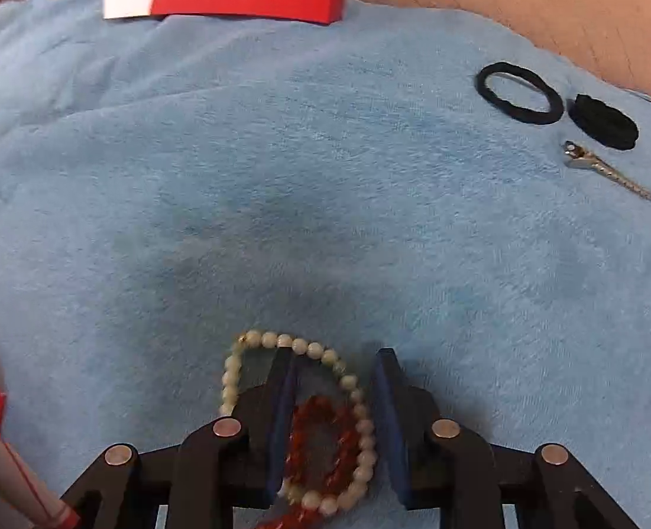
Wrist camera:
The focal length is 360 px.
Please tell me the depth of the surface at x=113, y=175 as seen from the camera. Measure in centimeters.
Roughly 15.9 cm from the viewpoint.

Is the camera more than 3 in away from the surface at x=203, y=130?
yes

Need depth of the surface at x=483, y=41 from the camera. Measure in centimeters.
Its depth is about 21.8 cm.

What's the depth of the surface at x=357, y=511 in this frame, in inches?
I'd say 3.9 in.

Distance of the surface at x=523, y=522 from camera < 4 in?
yes

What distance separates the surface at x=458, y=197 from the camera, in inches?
I'd estimate 5.8 in.

